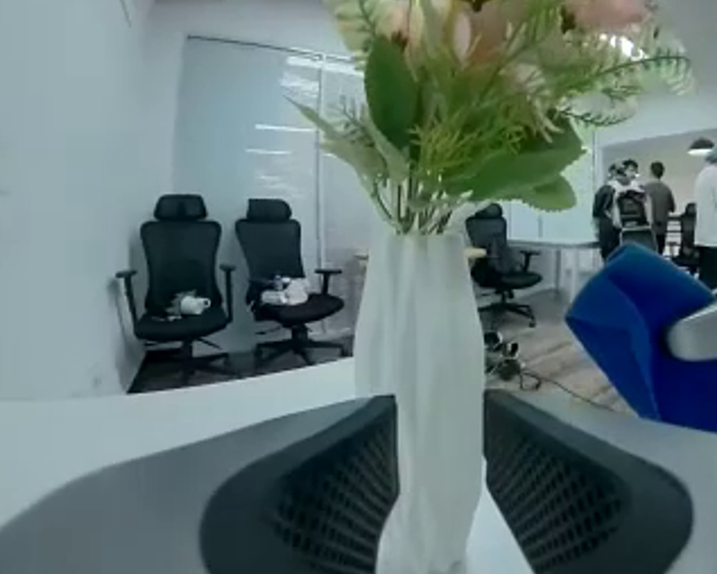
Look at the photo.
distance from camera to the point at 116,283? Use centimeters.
177.5 cm

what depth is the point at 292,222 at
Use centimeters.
250.9 cm

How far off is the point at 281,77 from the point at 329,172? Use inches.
32.3 in

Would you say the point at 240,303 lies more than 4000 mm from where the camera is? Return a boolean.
false

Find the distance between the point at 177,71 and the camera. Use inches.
80.1 in

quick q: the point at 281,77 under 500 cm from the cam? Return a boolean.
true

